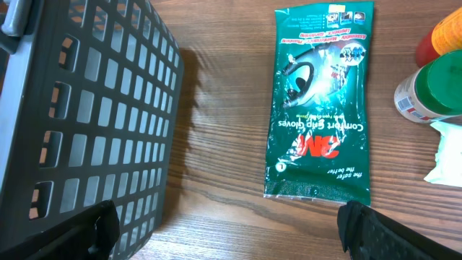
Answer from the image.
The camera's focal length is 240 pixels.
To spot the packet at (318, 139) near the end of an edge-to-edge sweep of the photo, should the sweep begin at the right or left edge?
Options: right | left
left
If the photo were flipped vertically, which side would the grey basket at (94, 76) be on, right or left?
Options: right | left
left
